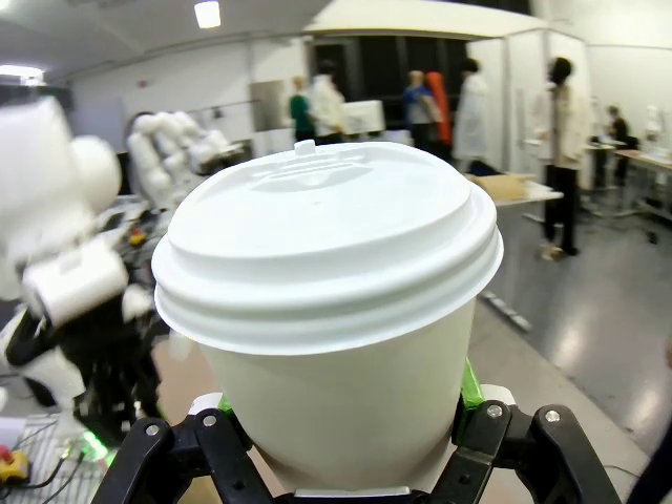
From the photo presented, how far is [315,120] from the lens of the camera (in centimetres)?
414.7

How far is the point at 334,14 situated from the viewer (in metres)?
5.59

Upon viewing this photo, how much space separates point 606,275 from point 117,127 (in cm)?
693.2

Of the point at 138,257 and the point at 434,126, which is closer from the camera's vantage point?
the point at 138,257

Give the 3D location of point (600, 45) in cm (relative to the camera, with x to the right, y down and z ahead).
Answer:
(439.1, -357.9, 452.0)

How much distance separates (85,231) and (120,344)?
98 millimetres

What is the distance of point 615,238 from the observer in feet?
11.29

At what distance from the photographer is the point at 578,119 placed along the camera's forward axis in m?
2.49

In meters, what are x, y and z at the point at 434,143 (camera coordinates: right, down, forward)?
(1.556, -1.866, 5.760)

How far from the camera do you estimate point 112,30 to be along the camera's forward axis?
10.949 feet

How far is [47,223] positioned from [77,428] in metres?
0.71

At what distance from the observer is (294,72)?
6077 millimetres

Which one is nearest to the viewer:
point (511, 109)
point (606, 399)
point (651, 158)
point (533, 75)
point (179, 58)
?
point (606, 399)

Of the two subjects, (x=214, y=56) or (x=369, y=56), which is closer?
(x=214, y=56)

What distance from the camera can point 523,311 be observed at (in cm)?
254.3

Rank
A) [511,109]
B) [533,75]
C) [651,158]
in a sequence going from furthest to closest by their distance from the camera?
[511,109], [533,75], [651,158]

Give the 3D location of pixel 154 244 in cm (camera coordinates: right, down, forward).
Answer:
(-103.6, -9.4, 201.6)

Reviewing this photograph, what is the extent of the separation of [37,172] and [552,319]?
2.84m

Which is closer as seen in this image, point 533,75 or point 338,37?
point 533,75

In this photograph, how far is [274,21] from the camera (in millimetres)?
4942

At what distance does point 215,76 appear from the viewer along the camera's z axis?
5667 mm

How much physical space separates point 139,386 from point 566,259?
3.70 metres

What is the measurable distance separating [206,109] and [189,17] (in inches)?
81.81
